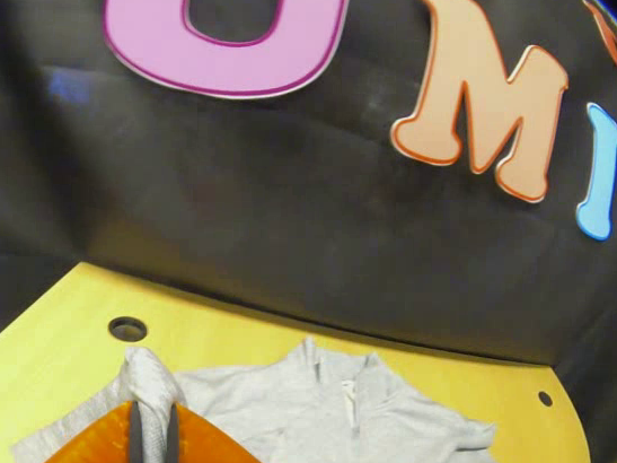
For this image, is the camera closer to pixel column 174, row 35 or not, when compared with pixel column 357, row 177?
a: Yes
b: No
a: Yes
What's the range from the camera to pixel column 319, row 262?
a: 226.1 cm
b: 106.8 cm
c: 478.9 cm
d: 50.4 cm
d: 50.4 cm
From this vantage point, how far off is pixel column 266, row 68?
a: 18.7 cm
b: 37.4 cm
b: 37.4 cm
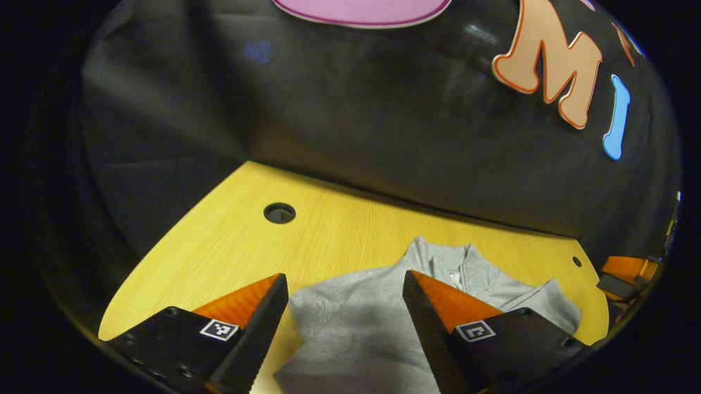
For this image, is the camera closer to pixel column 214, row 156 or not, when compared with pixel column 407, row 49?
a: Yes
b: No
b: No
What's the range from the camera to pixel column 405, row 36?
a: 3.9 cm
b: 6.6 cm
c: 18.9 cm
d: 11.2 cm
c: 18.9 cm
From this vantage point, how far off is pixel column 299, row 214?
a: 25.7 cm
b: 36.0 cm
b: 36.0 cm
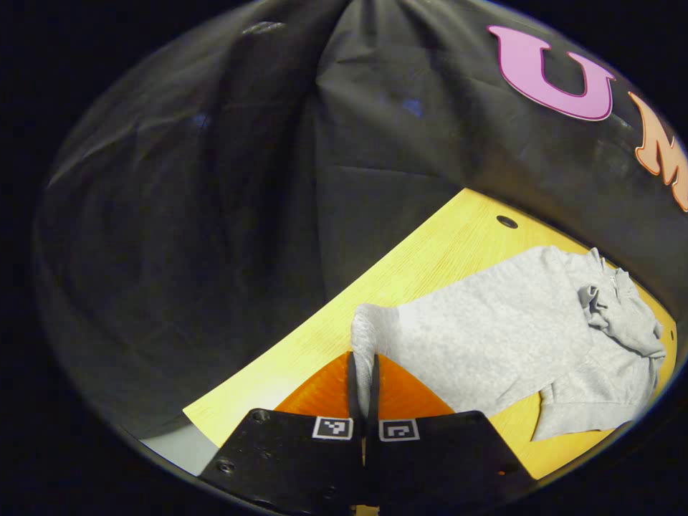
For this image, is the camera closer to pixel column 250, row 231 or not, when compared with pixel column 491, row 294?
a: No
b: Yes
a: No
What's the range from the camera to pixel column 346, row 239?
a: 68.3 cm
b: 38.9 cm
a: 68.3 cm
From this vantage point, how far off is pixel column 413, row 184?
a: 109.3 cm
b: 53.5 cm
b: 53.5 cm
